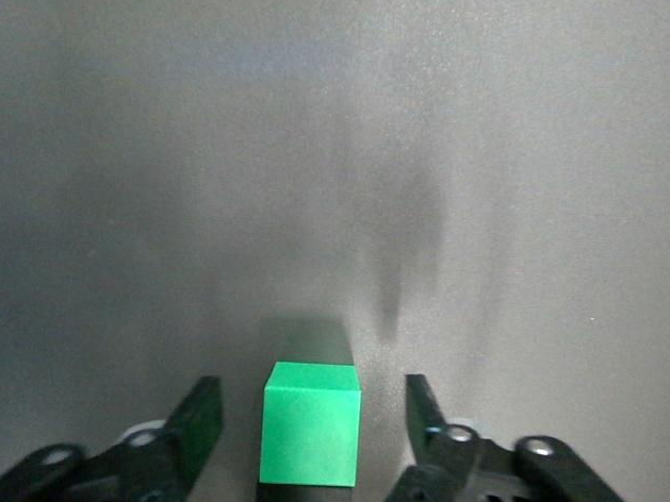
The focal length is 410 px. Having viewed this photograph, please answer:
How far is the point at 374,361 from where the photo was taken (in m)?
0.182

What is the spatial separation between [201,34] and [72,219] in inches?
3.53

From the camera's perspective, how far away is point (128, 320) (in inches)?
6.94

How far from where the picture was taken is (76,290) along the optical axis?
17.3cm

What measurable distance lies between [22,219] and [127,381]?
80 mm

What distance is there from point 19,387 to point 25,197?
0.084 meters

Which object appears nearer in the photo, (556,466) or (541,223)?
(556,466)

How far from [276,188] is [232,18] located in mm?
65

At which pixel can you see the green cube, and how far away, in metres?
(311,440), 0.127 metres

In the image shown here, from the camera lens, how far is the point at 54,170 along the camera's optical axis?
16.3cm

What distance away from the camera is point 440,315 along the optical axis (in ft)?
0.587

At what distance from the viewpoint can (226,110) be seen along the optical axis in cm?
16.1

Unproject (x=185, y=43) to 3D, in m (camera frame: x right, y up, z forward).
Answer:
(-0.056, 0.078, 0.156)

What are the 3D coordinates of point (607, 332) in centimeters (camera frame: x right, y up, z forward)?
(12.3, -3.7, 18.2)

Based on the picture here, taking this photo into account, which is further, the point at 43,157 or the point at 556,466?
the point at 43,157

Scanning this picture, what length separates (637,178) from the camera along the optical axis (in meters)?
0.170

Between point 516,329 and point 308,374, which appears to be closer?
point 308,374

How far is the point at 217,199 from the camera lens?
16.8 centimetres
